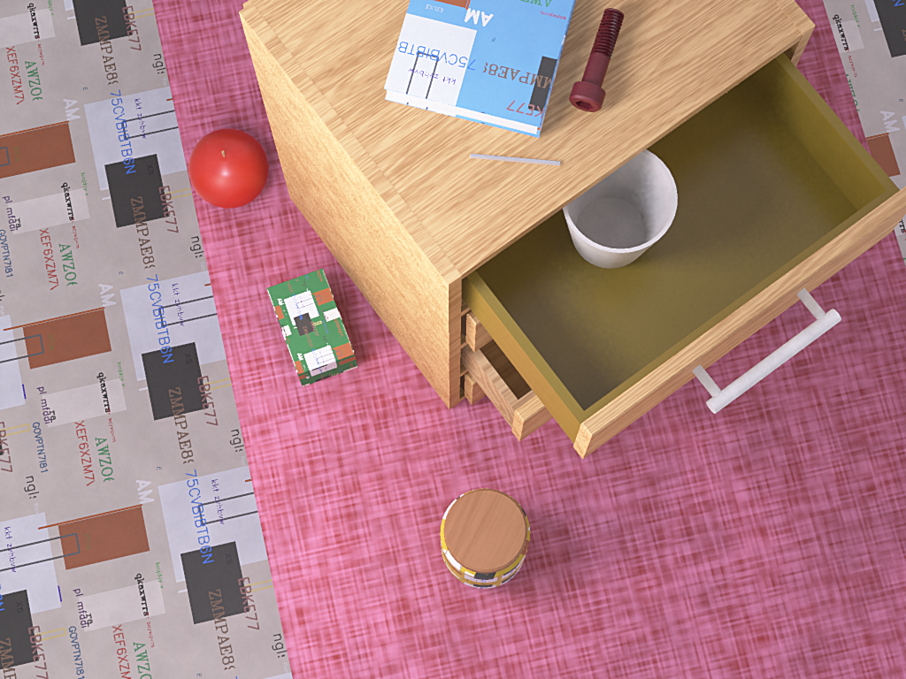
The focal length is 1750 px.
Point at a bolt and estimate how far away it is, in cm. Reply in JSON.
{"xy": [597, 64], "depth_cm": 128.1}
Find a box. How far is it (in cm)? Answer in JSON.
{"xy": [312, 327], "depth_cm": 163.6}
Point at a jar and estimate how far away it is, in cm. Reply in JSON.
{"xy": [484, 537], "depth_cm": 153.2}
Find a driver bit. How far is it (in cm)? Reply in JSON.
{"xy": [515, 159], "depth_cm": 128.1}
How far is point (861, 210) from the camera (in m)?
1.306
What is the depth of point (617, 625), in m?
1.621
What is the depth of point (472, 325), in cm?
139.0
